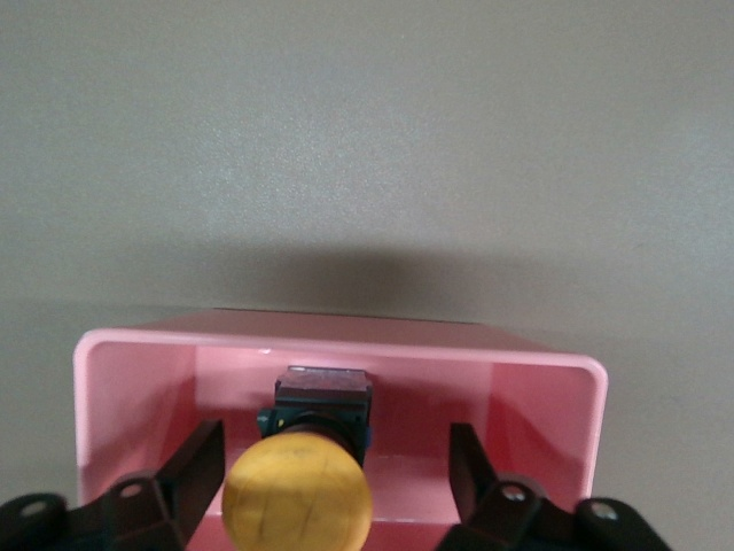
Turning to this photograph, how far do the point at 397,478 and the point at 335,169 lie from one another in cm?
13.6

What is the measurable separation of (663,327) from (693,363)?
23 mm

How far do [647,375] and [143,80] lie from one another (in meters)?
0.25

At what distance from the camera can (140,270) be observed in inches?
7.14

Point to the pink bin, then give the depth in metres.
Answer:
(539, 402), 0.154 metres

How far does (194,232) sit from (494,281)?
12.7 cm

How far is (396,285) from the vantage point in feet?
0.61

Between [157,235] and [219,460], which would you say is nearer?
[219,460]

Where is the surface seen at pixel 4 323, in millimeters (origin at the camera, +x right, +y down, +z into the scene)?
(-150, 19, 181)

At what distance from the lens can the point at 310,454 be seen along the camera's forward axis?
0.11 meters

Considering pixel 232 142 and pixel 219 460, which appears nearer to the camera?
pixel 219 460

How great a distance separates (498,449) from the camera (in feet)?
0.60

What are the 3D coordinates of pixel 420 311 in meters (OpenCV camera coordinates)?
(0.021, 0.015, 0.190)

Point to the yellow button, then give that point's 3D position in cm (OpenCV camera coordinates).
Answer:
[299, 495], at (-1.7, 5.3, 10.8)

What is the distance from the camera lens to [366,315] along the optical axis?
0.19m

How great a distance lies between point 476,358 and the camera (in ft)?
0.40

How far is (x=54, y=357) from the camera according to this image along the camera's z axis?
0.602 feet

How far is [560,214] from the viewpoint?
188 mm
